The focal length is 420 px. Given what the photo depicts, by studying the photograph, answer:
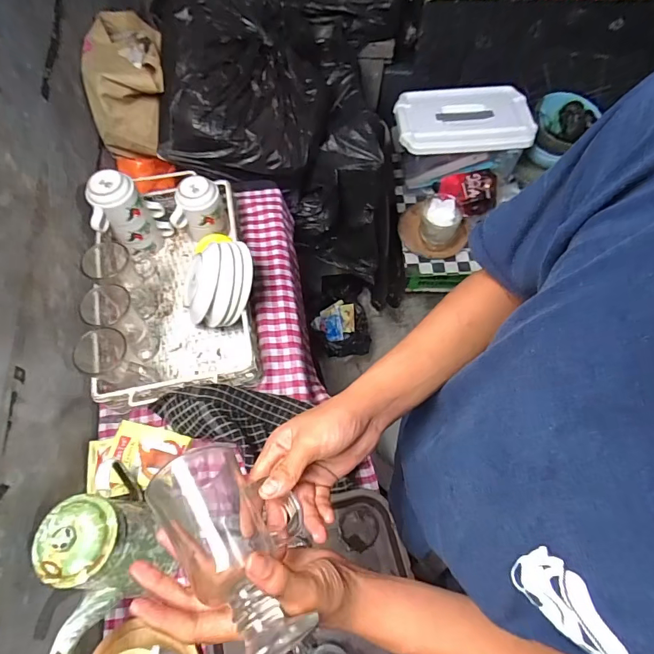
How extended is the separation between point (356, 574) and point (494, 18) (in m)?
1.576

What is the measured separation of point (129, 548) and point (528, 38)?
165.3 centimetres

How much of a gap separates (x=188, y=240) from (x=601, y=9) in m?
1.366

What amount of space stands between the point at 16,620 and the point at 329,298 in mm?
1151

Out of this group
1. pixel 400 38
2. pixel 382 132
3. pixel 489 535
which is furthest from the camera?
pixel 400 38

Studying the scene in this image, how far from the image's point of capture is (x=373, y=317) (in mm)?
1602

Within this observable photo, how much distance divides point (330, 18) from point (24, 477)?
1377mm

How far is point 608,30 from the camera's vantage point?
125.8 cm

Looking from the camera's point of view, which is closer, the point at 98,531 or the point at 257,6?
the point at 98,531

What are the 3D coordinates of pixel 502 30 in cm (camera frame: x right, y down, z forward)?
(54.6, -92.5, 129.6)

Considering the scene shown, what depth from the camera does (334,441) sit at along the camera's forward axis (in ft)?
1.160

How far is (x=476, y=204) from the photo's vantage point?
1.215 metres

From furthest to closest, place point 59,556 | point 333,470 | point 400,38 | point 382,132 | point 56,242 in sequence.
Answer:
point 400,38 > point 382,132 > point 56,242 > point 59,556 > point 333,470

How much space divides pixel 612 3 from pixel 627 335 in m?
1.524

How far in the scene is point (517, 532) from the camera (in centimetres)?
29.2

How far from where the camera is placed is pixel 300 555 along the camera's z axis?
0.353 m

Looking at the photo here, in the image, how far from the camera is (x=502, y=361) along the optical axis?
0.318 m

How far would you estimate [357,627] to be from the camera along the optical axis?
314 mm

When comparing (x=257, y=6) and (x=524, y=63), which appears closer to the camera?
(x=257, y=6)

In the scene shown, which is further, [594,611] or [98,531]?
[98,531]

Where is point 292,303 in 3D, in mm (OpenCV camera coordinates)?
(-67, -45, 803)

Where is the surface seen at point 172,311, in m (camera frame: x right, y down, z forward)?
(-0.297, -0.029, 0.798)

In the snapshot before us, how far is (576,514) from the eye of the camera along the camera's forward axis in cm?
23.4
